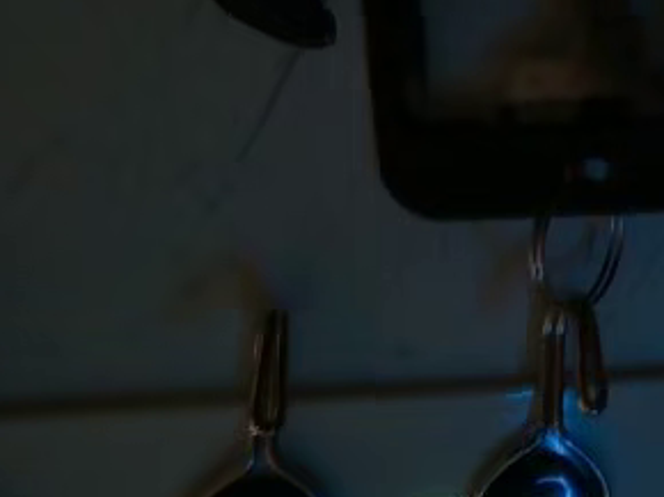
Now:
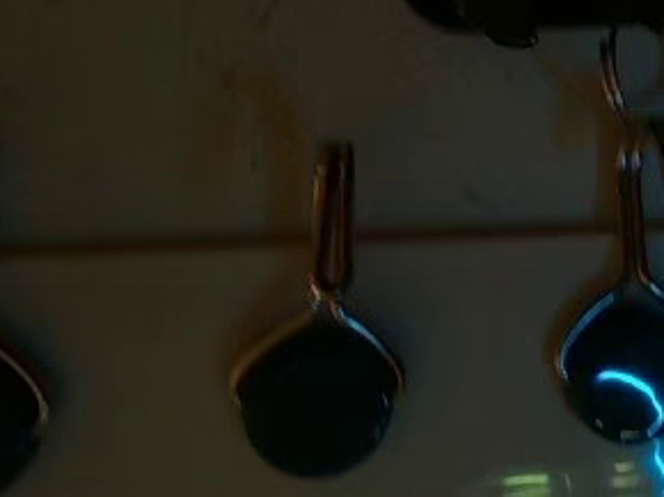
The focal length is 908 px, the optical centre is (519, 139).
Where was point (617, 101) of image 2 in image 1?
[539, 281]
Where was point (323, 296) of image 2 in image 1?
[259, 451]
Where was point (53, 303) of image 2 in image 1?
[6, 464]
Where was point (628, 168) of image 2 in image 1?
[552, 333]
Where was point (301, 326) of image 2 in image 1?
[237, 480]
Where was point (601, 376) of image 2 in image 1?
out of view
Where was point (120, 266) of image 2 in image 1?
[71, 429]
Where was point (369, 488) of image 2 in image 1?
out of view
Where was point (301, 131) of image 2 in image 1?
[247, 300]
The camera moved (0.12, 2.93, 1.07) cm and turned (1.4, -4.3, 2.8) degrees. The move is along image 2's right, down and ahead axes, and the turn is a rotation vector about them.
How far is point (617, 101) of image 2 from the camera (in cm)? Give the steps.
In image 1: (539, 281)
Lens distortion: small
With the camera's turn undone = (539, 281) rotated by (-1.4, 4.3, -2.8) degrees = (615, 302)
Parallax in y = 302 - 101 = 201 px
Pixels from centre = 302 - 139 = 163 px
Depth = (focal length * move down - pixels from centre * move ahead) / parallax = (908 * 2.93 - 163 * 1.07) / 201 = (2660.44 - 174.41) / 201 = 2486.03 / 201 = 12.4 cm
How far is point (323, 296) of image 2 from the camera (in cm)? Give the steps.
In image 1: (259, 451)
Lens distortion: small
With the camera's turn undone = (259, 451) rotated by (-1.4, 4.3, -2.8) degrees = (345, 481)
Parallax in y = 481 - 296 = 185 px
Pixels from centre = 481 - 139 = 342 px
Depth = (focal length * move down - pixels from centre * move ahead) / parallax = (908 * 2.93 - 342 * 1.07) / 185 = (2660.44 - 365.94) / 185 = 2294.5 / 185 = 12.4 cm
